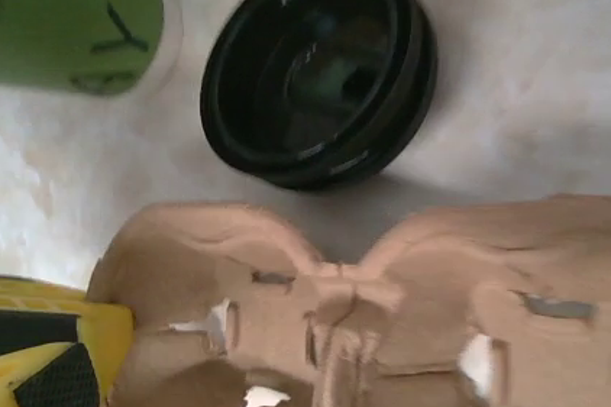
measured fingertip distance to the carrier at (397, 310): 2.6 inches
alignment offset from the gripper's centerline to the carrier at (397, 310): right: 0.3 inches, then down: 1.4 inches
